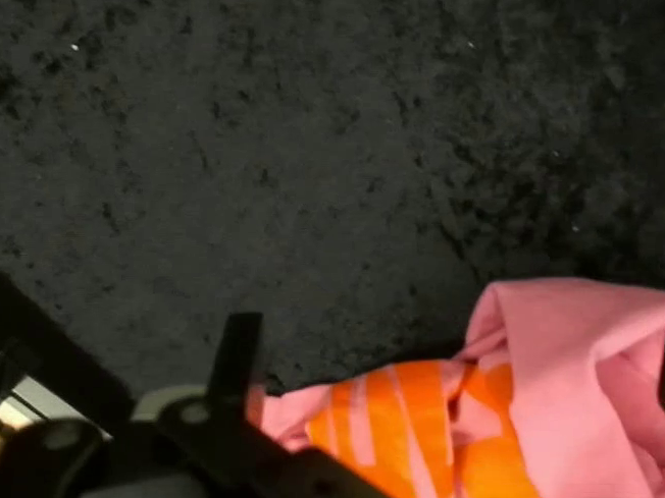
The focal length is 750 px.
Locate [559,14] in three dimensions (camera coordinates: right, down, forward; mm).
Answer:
(85, -88, 279)

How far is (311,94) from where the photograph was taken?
306 mm

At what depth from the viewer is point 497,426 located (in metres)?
0.27

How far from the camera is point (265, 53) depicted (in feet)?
1.00

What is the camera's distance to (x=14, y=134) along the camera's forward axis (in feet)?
1.11

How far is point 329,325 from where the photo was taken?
328 mm

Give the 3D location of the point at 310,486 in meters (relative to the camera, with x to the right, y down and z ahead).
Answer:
(-0.003, 0.029, 0.091)

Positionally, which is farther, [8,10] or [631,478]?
[8,10]

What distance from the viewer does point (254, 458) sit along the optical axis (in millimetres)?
99

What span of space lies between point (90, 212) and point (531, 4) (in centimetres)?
20.9

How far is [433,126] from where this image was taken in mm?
299

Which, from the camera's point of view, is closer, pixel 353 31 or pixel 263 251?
pixel 353 31

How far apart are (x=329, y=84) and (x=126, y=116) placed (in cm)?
9.2

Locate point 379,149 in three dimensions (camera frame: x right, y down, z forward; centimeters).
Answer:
(1.9, -4.1, 30.5)

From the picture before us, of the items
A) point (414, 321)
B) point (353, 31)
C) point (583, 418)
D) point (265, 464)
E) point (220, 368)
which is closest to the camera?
point (265, 464)

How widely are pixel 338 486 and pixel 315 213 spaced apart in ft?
0.76

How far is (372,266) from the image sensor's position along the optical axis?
318 mm

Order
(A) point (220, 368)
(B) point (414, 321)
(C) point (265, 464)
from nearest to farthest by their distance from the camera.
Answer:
(C) point (265, 464) → (A) point (220, 368) → (B) point (414, 321)

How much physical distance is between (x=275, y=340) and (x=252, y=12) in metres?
0.14

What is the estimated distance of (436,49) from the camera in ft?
0.95

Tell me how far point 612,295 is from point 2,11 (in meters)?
0.28

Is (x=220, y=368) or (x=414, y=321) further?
(x=414, y=321)
